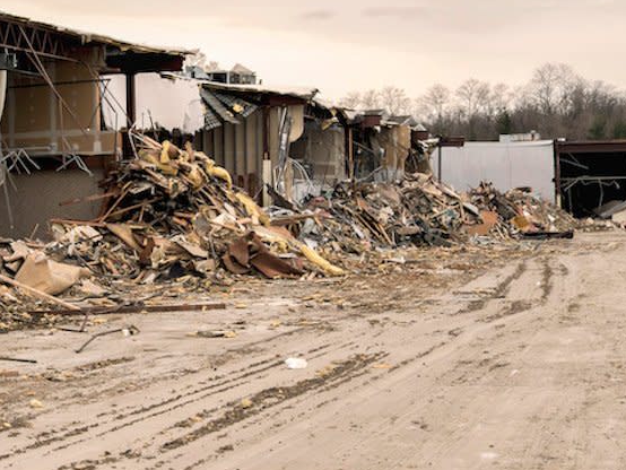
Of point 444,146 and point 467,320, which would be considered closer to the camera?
point 467,320

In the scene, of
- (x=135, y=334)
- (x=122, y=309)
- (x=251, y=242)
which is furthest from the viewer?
(x=251, y=242)

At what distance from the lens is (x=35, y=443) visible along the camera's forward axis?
23.4ft

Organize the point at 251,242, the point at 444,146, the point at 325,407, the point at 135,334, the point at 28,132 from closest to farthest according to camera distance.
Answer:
the point at 325,407
the point at 135,334
the point at 251,242
the point at 28,132
the point at 444,146

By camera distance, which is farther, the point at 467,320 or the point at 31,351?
the point at 467,320

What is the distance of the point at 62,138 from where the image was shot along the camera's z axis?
23267 mm

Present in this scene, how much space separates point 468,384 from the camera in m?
9.00

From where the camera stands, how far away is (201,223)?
67.1 ft

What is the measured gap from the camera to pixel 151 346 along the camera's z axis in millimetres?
11655

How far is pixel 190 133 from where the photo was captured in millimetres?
26614

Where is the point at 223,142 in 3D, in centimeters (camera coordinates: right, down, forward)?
(-248, -255, 2910)

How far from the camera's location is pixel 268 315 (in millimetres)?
14382

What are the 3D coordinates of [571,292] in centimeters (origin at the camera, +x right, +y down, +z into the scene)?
(431, 95, 1740)

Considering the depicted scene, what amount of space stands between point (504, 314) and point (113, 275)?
7188 millimetres

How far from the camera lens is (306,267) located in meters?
20.2

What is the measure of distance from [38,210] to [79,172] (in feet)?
4.60

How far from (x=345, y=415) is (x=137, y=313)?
23.4 ft

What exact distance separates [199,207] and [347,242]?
5.09 m

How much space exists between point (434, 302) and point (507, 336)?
401 cm

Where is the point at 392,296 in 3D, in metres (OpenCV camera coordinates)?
(1.28, 0.99, 16.87)

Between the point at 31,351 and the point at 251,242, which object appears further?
the point at 251,242

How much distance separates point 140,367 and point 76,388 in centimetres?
109

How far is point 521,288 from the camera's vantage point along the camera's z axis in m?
18.3
